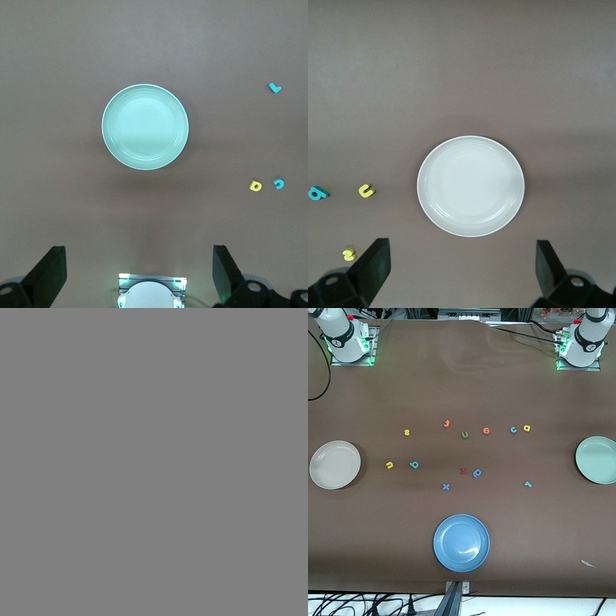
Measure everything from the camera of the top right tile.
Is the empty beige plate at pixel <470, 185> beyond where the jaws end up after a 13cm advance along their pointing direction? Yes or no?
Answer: Yes
